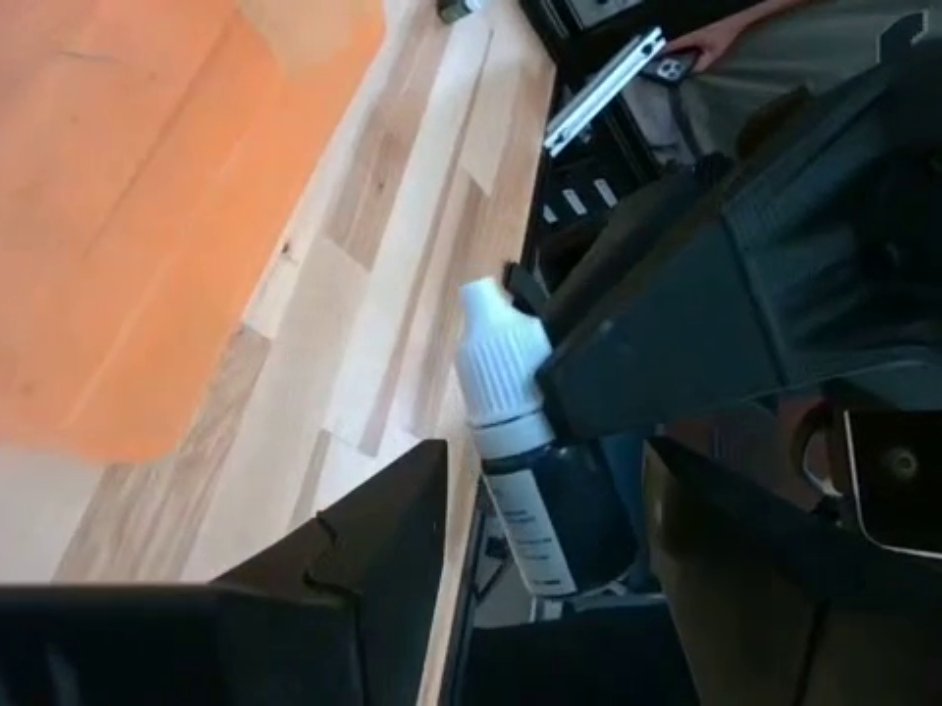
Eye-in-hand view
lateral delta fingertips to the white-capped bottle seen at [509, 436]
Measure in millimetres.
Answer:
8 mm to the left
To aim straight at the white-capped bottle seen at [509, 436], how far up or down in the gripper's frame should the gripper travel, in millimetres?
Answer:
16 mm up
